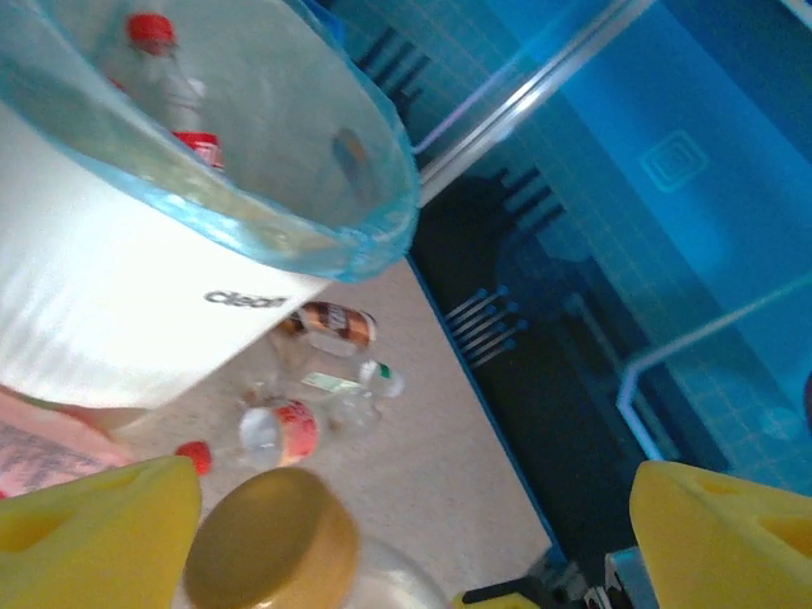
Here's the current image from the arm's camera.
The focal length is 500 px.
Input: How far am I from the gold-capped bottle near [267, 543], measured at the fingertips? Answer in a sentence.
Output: The gold-capped bottle near [267, 543] lies roughly 4.8 cm from the fingertips.
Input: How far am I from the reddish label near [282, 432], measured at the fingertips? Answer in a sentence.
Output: The reddish label near [282, 432] lies roughly 39.4 cm from the fingertips.
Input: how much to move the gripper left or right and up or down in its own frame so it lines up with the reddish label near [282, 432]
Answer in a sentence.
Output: To center the reddish label near [282, 432] on the tool axis, the gripper moves 12.2 cm left and 24.2 cm down.
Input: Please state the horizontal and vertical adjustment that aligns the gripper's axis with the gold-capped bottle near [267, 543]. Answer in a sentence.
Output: The alignment correction needed for the gold-capped bottle near [267, 543] in the tool frame is 3.5 cm left and 3.1 cm down.
